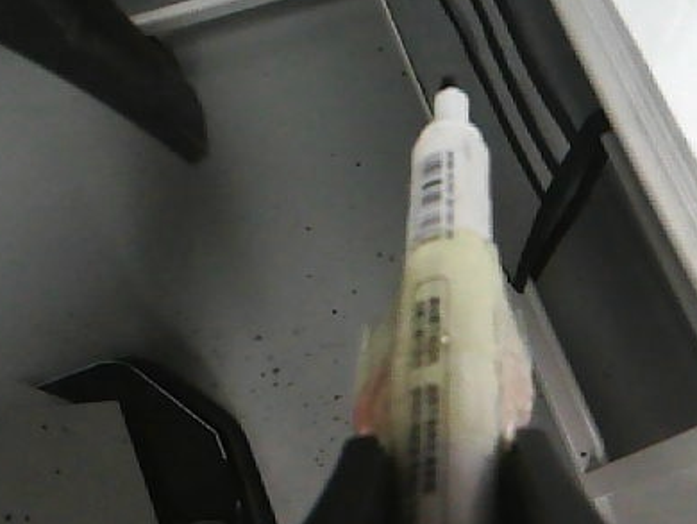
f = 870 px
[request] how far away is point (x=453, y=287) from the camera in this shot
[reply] About 12.7 centimeters from the camera.
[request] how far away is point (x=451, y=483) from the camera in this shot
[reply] About 10.2 centimeters from the camera.
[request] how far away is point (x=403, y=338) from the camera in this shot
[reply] About 12.5 centimeters from the camera.
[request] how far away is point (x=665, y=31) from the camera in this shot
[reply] About 29.4 centimeters from the camera.
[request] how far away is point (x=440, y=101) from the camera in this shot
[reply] About 17.4 centimeters from the camera.
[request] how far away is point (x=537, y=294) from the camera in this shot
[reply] About 66.8 centimeters from the camera.
